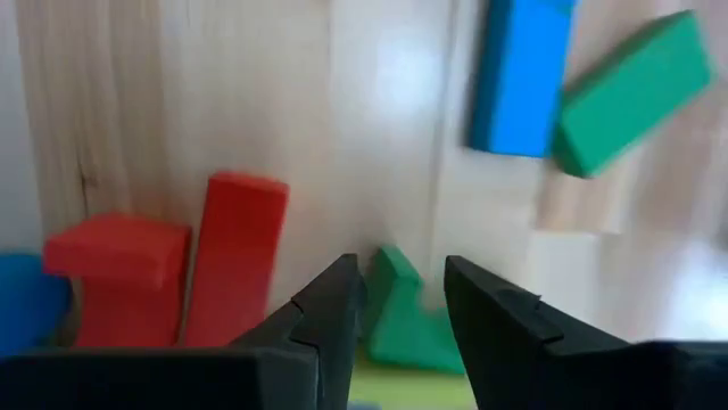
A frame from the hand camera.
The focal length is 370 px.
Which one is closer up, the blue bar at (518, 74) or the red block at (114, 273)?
The red block
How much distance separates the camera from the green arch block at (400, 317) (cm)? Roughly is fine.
12 centimeters
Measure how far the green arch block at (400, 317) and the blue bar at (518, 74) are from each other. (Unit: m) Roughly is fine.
0.09 meters
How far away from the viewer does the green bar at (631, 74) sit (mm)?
127 millimeters
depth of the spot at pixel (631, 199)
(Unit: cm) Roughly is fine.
16 centimeters
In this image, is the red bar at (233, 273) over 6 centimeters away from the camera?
Yes
